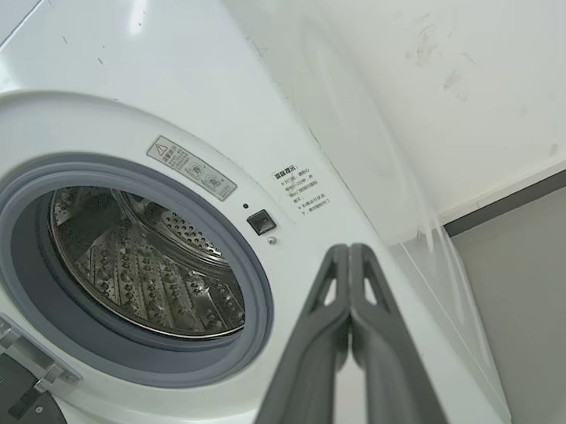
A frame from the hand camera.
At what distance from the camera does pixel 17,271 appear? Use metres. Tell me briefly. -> Pixel 17,271 lies at roughly 0.513 metres from the camera.
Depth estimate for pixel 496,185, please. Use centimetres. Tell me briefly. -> In camera coordinates, pixel 496,185 has a depth of 93.7 centimetres.
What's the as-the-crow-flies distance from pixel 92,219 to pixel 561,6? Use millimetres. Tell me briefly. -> The 3D distance between pixel 92,219 and pixel 561,6 comes to 1046 millimetres.
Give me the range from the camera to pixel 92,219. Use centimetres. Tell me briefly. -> Pixel 92,219 lies at roughly 79.8 centimetres from the camera.
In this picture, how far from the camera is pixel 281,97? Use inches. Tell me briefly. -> The distance from the camera to pixel 281,97 is 12.5 inches.
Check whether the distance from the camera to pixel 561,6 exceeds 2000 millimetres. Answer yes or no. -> no
